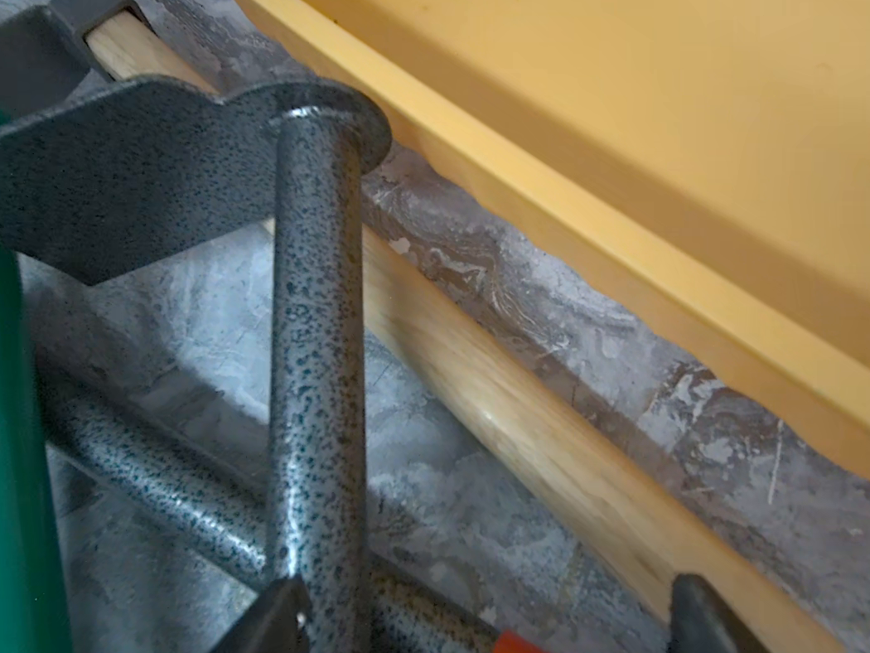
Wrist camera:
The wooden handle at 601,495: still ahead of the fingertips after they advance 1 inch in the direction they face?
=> Yes.
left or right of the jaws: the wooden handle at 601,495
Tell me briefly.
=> The lateral correction needed for the wooden handle at 601,495 is to the right.
